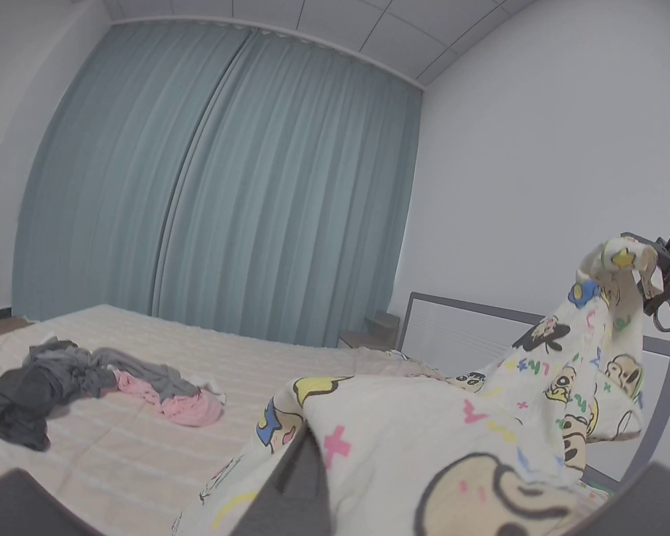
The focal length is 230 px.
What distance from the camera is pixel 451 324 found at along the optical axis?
112.9cm

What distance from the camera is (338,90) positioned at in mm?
1695

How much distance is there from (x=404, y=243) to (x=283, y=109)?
4.677ft

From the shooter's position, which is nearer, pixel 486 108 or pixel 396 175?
pixel 486 108

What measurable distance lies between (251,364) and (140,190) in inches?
56.10

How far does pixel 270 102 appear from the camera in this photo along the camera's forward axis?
5.017 feet

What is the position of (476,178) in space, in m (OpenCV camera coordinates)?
(0.837, -0.547, 1.195)

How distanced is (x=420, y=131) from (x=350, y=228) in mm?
1203

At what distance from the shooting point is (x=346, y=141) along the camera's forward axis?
1.710m

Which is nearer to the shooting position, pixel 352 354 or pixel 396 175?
pixel 352 354

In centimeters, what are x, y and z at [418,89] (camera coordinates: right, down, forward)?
(84.2, -183.1, 193.9)

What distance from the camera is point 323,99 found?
165.6 cm

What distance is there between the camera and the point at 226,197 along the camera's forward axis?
1449 millimetres

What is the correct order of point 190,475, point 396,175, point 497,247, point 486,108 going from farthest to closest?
1. point 396,175
2. point 486,108
3. point 497,247
4. point 190,475

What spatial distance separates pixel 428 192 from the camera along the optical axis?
1643mm

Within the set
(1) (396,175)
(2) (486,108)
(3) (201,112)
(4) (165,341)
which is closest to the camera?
(4) (165,341)

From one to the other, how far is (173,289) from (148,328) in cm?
47.3

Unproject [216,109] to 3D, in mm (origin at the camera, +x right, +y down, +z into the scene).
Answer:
(-862, -1186, 1393)

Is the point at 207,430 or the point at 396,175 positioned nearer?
the point at 207,430

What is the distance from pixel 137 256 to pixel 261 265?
0.887 m

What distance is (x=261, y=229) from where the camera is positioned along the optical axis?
1522mm

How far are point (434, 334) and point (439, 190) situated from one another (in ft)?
3.302

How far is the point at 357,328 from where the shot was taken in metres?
1.826
